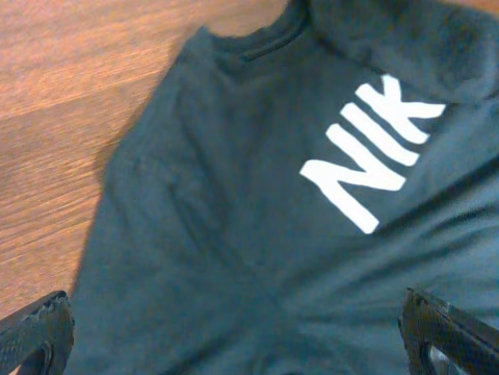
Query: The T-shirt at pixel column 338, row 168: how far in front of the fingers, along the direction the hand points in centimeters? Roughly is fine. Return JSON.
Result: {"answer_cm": 21}
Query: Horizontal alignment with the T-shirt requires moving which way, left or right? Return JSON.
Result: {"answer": "right"}
